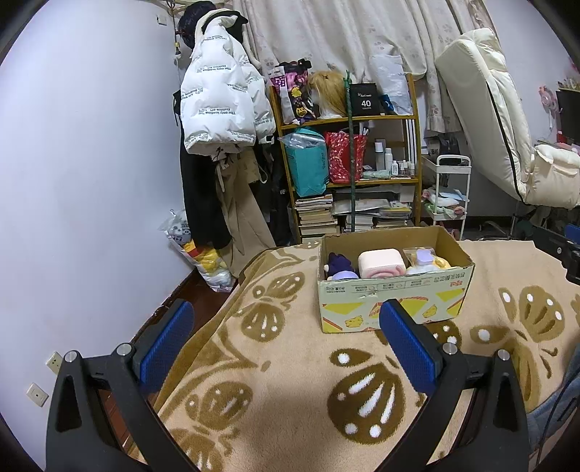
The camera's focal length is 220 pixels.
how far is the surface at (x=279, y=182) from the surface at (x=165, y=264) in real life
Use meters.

0.755m

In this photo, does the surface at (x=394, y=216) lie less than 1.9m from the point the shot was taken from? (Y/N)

Y

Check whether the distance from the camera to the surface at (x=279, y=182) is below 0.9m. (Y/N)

N

